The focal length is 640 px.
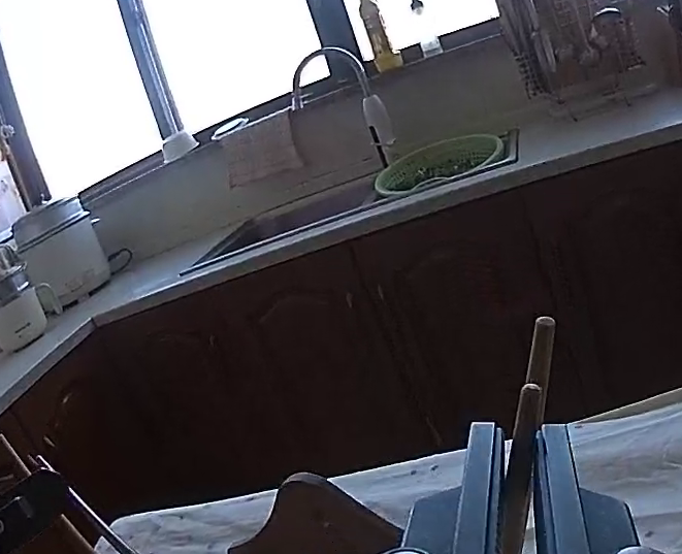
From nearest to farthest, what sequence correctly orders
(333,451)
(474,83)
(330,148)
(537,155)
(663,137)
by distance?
(663,137) < (537,155) < (333,451) < (474,83) < (330,148)

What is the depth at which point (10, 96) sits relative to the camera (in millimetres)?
2189

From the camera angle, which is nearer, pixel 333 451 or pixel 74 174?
pixel 333 451

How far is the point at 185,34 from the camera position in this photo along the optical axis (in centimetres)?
198.2

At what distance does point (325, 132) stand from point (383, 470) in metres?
1.354

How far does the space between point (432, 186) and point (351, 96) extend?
1.806 ft

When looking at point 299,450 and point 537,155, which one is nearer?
point 537,155

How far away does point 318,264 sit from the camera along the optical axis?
1.296m

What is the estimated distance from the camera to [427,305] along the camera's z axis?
1271 millimetres

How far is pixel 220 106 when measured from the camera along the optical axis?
6.675 feet

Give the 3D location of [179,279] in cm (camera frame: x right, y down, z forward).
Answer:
(-37.7, 0.5, 143.7)

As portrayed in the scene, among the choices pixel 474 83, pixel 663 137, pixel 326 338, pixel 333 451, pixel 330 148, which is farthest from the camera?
pixel 330 148

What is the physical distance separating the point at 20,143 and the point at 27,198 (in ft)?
0.689

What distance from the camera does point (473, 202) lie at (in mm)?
1170

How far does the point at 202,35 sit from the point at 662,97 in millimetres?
1436

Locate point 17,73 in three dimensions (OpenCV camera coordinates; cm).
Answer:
(-131.7, -76.0, 217.6)

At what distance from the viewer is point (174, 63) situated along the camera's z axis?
2025mm

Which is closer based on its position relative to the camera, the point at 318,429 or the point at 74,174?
the point at 318,429

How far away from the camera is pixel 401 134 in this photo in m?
1.665

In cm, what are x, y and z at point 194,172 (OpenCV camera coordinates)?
(-46.2, -31.4, 192.0)

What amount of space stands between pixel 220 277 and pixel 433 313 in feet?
1.527

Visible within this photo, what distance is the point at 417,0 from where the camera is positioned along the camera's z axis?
1.630 meters

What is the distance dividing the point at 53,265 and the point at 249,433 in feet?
2.590
